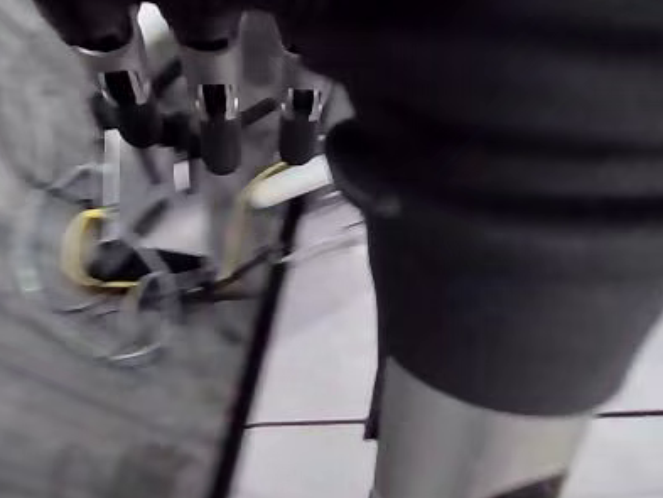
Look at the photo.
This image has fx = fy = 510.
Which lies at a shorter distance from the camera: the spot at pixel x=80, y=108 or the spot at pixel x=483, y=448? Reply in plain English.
Between the spot at pixel x=80, y=108 and the spot at pixel x=483, y=448, the one that comes first in depth is the spot at pixel x=483, y=448.
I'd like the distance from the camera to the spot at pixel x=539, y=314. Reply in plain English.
Along the camera's viewing axis, the spot at pixel x=539, y=314 is 2.8 inches out.
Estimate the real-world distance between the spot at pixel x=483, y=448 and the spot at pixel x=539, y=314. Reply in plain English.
Measured in 3D, the distance from the spot at pixel x=483, y=448 to the spot at pixel x=539, y=314 is 1.2 inches.
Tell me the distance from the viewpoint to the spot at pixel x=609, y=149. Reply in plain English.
From the viewpoint of this photo, the spot at pixel x=609, y=149 is 2.5 inches away.
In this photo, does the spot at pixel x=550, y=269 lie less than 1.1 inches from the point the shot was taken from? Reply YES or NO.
NO
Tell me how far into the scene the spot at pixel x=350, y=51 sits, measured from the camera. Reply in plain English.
From the viewpoint of this photo, the spot at pixel x=350, y=51 is 2.4 inches away.
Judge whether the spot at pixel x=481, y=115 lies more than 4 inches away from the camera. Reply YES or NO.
NO
